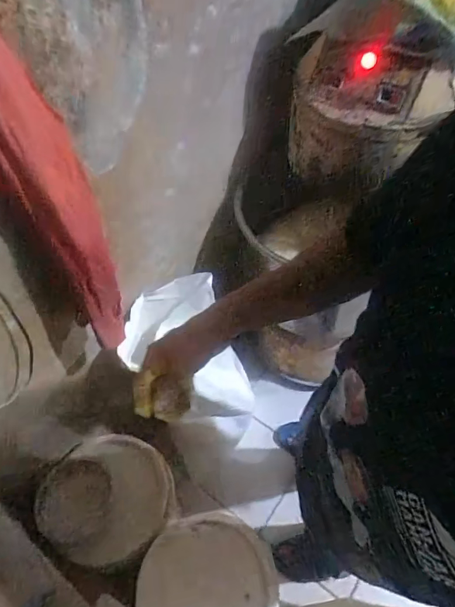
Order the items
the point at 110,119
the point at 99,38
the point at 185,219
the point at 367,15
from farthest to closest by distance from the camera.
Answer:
the point at 185,219 > the point at 367,15 > the point at 110,119 > the point at 99,38

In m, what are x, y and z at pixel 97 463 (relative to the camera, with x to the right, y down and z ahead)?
(-0.334, 0.411, 1.097)

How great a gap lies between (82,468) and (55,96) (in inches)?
33.36

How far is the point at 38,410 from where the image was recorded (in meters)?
1.091

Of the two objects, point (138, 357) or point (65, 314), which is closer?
point (65, 314)

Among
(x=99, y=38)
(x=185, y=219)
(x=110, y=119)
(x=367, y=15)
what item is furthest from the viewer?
(x=185, y=219)

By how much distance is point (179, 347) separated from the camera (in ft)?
1.812

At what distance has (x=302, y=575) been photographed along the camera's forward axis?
1.288 m

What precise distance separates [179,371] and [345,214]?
2.233 ft

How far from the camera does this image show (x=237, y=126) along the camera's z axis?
1.110 meters

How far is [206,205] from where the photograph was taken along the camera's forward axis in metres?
1.134

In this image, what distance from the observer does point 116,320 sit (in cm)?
101.5

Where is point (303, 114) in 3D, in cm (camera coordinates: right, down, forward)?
(17.2, -42.5, 96.2)

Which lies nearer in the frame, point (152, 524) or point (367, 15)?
point (367, 15)

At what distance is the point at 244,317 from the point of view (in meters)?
0.554

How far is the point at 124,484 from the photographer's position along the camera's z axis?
43.88 inches

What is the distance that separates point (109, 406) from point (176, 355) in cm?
74.6

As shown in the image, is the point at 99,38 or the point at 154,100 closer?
the point at 99,38

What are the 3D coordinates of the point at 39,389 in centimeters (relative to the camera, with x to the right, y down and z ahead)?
(-45.3, 20.8, 102.9)

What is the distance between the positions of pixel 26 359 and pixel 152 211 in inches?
16.25

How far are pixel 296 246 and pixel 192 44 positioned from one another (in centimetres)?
61.3

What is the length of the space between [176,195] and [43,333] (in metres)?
0.433

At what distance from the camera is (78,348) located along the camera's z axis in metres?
0.994
